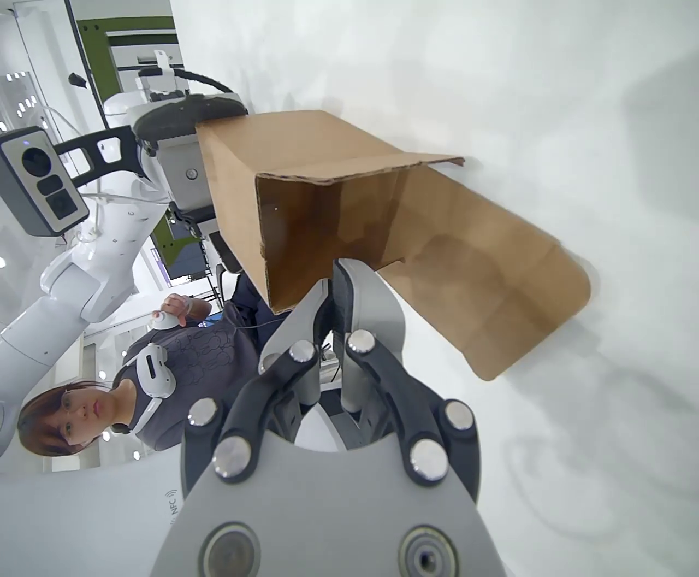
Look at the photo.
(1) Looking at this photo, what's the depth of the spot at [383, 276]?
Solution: The spot at [383, 276] lies at roughly 17.9 centimetres from the camera.
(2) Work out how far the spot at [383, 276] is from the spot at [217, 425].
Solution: From the spot at [383, 276] to the spot at [217, 425] it is 13.5 centimetres.
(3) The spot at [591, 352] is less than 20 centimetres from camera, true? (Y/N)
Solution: Y
